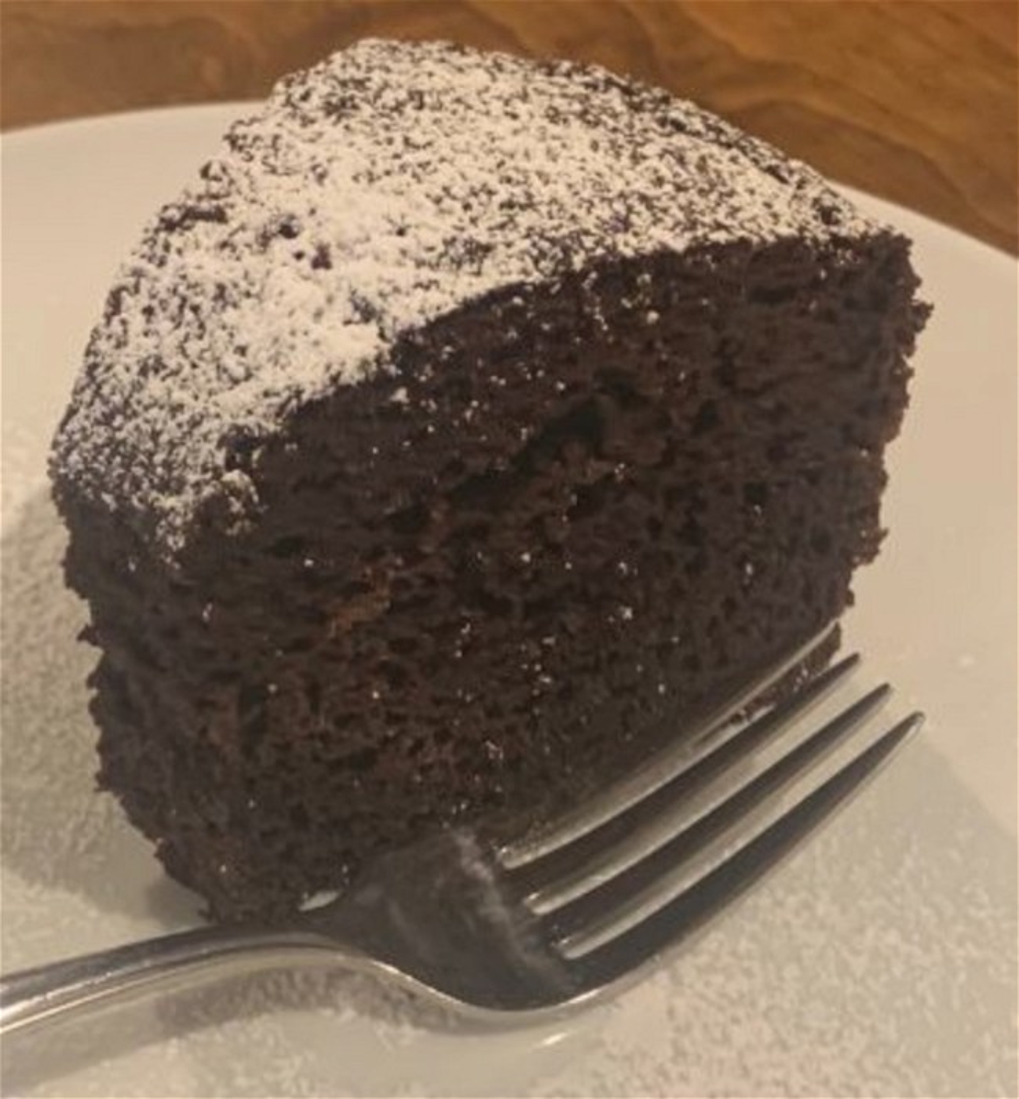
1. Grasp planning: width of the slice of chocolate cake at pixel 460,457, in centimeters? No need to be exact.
8 centimeters
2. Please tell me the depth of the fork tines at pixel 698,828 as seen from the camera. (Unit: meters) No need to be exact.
0.33 meters
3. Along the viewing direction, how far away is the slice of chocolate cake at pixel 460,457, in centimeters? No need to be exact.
31 centimeters
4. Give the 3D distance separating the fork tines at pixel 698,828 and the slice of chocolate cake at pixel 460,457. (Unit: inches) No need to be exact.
2 inches
